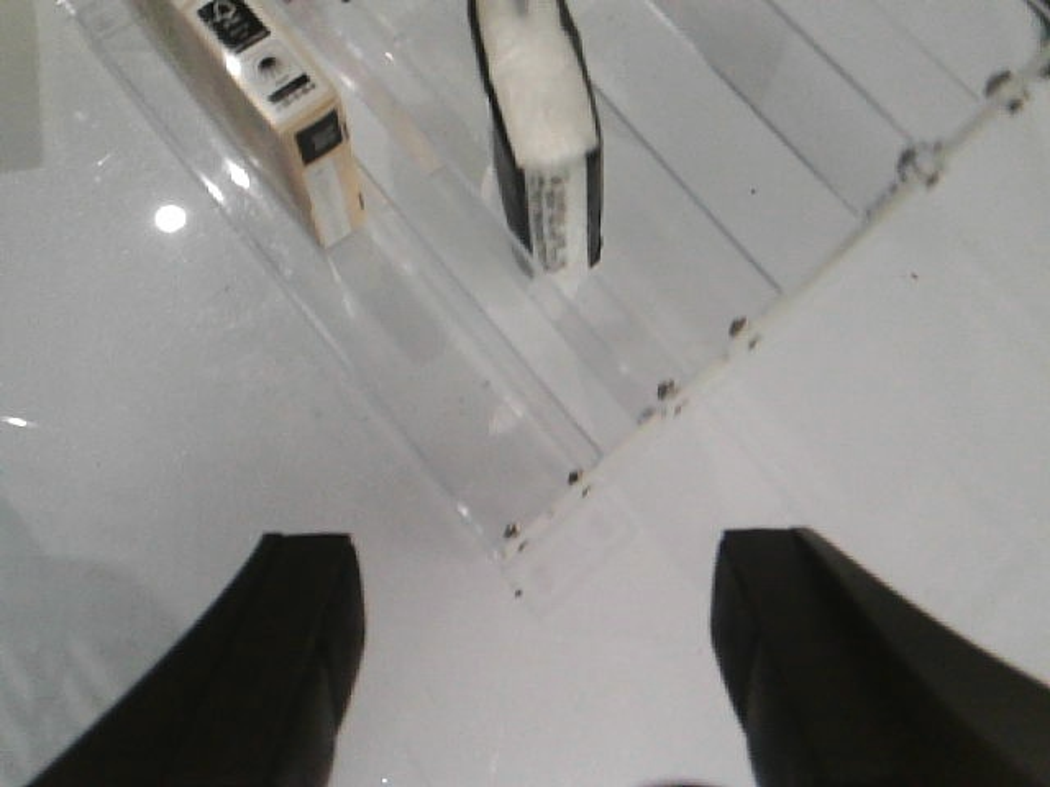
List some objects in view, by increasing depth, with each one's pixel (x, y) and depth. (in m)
beige cardboard box: [240, 58], 0.265 m
clear acrylic tray: [748, 143], 0.376 m

